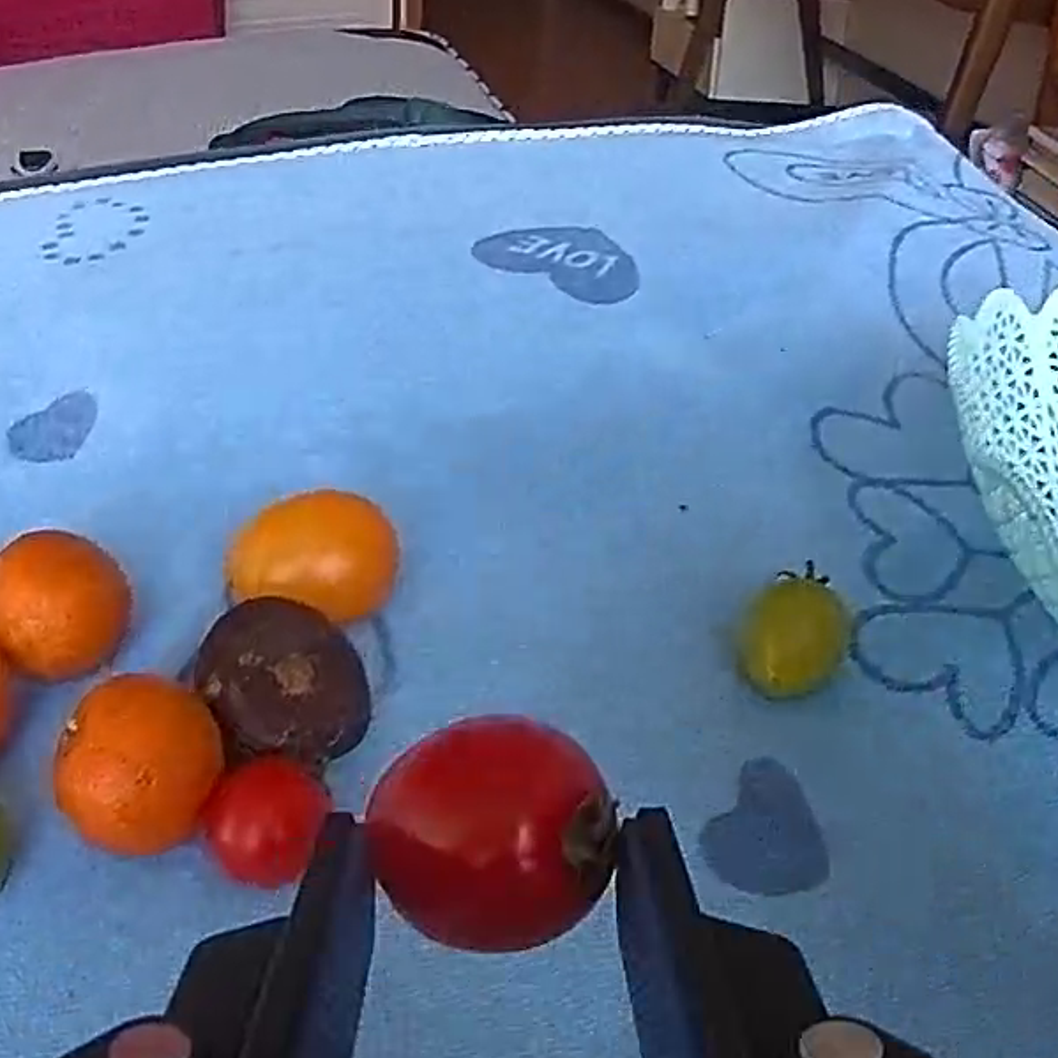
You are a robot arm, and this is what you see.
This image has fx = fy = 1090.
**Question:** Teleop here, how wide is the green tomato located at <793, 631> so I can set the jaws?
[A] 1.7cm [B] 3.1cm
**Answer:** [B]

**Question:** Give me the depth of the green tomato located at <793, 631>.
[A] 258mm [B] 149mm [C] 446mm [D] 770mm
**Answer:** [A]

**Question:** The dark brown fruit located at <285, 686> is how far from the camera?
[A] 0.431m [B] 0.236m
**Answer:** [B]

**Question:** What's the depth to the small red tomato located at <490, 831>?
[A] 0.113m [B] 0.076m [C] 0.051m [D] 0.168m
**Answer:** [A]

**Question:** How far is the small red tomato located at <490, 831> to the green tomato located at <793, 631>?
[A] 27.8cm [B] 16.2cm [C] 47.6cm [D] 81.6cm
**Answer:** [B]

